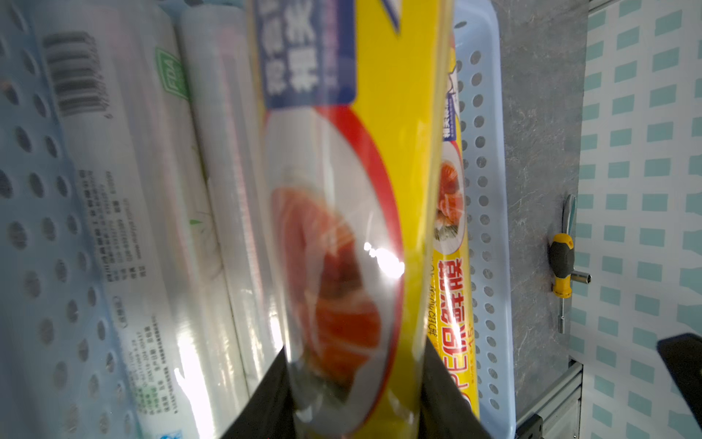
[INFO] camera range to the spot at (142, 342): 10.8 centimeters.
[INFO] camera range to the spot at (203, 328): 12.1 centimeters.
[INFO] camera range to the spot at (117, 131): 9.9 centimeters.
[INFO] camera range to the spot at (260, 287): 13.3 centimeters.
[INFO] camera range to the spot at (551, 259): 42.1 centimeters.
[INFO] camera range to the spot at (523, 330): 38.9 centimeters.
